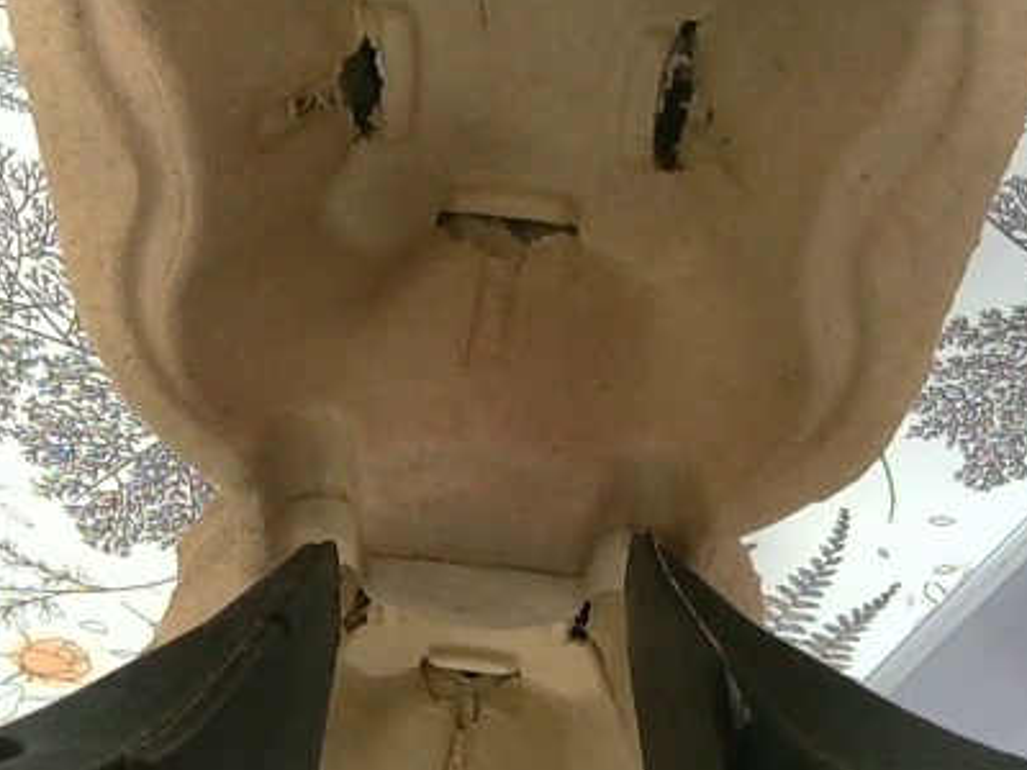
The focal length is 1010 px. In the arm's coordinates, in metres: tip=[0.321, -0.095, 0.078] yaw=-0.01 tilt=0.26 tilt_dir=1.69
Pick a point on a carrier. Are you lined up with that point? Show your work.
Carrier: pixel (517, 191)
Where the gripper would land: (482, 559)
Offset right in the image ≈ 0.005 m
Offset up in the image ≈ 0.042 m
Image right, in the arm's axes = (cos(yaw), sin(yaw)) = (cos(-0.01), sin(-0.01)) = (1.000, -0.010)
Image up, in the arm's axes = (-sin(yaw), cos(yaw)) = (0.010, 1.000)
Move = offset right × image right + offset up × image up = 0.005 × (1.000, -0.010) + 0.042 × (0.010, 1.000) = (0.005, 0.042) m
New position = tip + move = (0.321, -0.095) + (0.005, 0.042) = (0.326, -0.053) m
Distance to move = √(0.005² + 0.042²) = 0.042 m
Lined up (within 0.02 m)? 0.042 ≥ 0.02, so no
